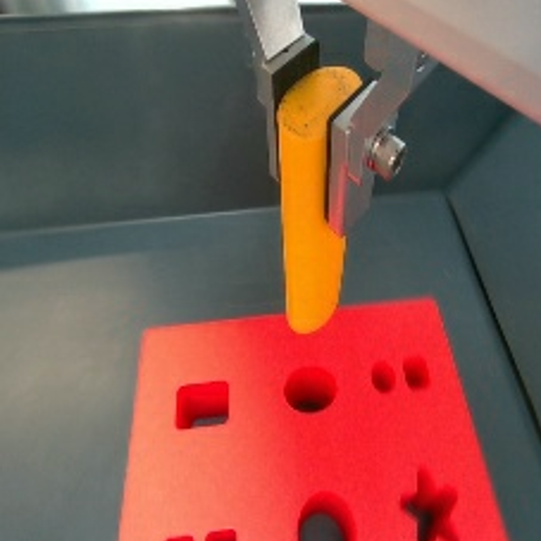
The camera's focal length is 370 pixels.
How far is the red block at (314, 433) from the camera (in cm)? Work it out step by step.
Actual span ≈ 22.9 cm
Edges: (132, 433), (475, 433)
Span in the image = 475 - 132 = 343 px
Depth = focal length × actual span / span in the image = 370 × 22.9 / 343 = 24.7 cm
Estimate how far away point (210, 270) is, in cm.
36.7
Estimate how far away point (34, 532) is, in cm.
25.8
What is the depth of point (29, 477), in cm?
27.4
